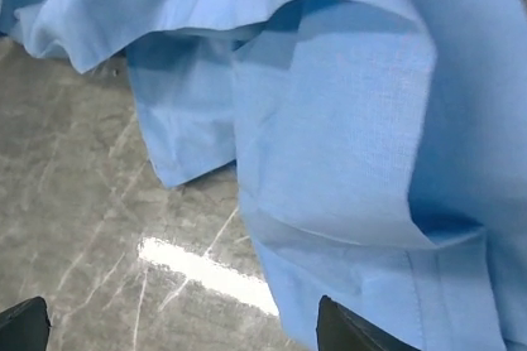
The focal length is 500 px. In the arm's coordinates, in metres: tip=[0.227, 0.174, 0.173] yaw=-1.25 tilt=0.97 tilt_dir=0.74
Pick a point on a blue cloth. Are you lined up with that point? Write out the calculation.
Blue cloth: pixel (373, 85)
Going straight down, the gripper lands at: (326, 277)
Gap right in the image ≈ 0.047 m
Gap up in the image ≈ 0.071 m
Image right, in the arm's axes = (cos(yaw), sin(yaw)) = (cos(-1.25), sin(-1.25)) = (0.315, -0.949)
Image up, in the arm's axes = (-sin(yaw), cos(yaw)) = (0.949, 0.315)
Move = gap right × image right + gap up × image up = 0.047 × (0.315, -0.949) + 0.071 × (0.949, 0.315) = (0.082, -0.022) m
Goal = tip + move = (0.227, 0.174) + (0.082, -0.022) = (0.309, 0.152) m
Distance to move = √(0.082² + (-0.022)²) = 0.085 m
Lined up (within 0.02 m)? 0.085 ≥ 0.02, so no
